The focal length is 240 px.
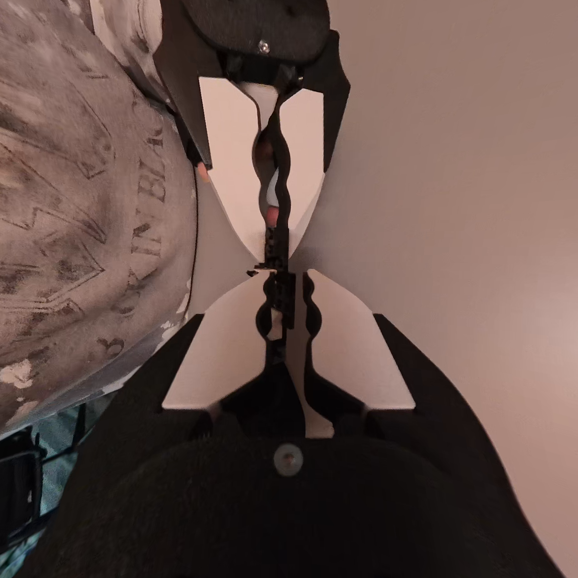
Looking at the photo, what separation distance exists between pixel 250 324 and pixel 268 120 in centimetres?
11.9

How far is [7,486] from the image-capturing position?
120.2 cm

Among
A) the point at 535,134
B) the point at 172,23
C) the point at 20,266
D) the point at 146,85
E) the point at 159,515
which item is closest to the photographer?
the point at 159,515

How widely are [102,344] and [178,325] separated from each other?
8.5cm

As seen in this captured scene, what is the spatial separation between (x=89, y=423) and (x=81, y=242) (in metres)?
2.212

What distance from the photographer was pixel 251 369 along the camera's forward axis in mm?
73

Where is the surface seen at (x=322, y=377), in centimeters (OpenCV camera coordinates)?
(1.0, 2.6, 7.0)

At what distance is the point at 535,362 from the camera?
149mm

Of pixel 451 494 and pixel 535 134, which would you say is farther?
pixel 535 134

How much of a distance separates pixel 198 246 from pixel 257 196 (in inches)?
7.87

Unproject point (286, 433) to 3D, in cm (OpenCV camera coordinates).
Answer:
(-0.2, 13.1, 21.9)

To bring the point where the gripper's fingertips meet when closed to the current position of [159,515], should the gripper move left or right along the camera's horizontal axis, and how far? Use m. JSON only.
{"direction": "left", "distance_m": 0.023}

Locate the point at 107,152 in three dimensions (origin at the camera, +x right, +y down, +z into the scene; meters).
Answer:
(-0.166, -0.125, 0.222)

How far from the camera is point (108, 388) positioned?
0.294 m

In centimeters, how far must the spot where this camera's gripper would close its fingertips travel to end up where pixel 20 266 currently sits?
19.6

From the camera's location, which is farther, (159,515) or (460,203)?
(460,203)

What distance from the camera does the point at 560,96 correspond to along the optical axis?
0.475ft

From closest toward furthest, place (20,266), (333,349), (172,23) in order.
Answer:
(333,349), (172,23), (20,266)

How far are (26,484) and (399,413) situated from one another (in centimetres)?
211.1

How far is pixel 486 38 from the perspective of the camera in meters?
0.162

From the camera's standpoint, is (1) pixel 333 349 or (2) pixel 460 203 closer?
(1) pixel 333 349

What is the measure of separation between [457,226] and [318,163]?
11.0cm

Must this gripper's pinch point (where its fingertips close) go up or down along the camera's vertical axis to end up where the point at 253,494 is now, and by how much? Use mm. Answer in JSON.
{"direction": "down", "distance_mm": 46}

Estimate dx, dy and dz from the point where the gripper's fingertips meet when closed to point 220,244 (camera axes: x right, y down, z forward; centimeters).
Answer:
(-8.1, -4.4, 14.1)

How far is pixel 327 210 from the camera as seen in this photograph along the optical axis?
0.218 m

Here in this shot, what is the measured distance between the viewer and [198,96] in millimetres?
114

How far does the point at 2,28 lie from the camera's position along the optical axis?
166 mm
